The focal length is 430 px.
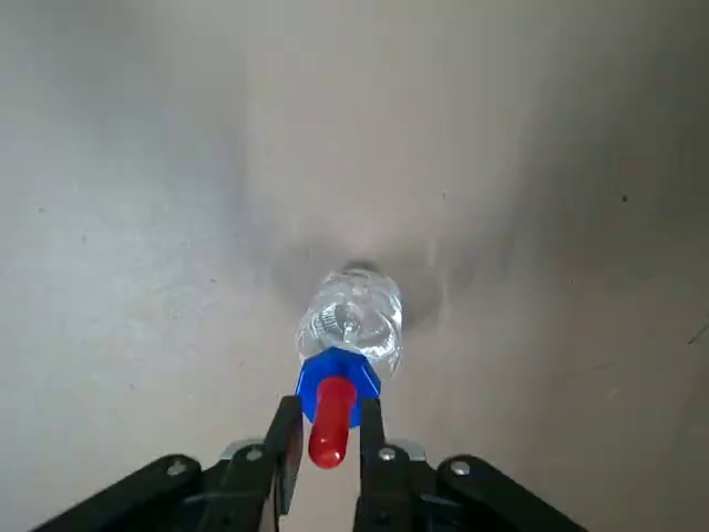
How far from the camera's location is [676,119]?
228mm

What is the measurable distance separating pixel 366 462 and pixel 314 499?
0.25m

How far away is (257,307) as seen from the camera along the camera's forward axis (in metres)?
0.28

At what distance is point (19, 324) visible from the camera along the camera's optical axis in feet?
1.01

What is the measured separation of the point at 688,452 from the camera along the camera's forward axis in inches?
11.03

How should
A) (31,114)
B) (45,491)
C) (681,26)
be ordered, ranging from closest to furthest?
(681,26) → (31,114) → (45,491)

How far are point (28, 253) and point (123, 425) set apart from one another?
142 mm

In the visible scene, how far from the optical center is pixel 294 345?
28.9 centimetres

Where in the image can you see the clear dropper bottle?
(349,323)

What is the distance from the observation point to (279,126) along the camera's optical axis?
25.1cm

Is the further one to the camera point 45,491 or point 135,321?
point 45,491

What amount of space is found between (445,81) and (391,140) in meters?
0.04

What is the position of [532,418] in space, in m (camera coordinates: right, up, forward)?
(0.118, -0.101, 0.285)

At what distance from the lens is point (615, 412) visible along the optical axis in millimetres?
278

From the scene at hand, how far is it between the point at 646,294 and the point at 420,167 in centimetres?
15.5

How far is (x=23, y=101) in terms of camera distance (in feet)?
0.87

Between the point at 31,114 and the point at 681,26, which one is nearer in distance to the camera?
the point at 681,26

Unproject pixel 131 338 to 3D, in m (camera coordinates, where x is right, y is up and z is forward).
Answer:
(-0.159, -0.050, 0.301)
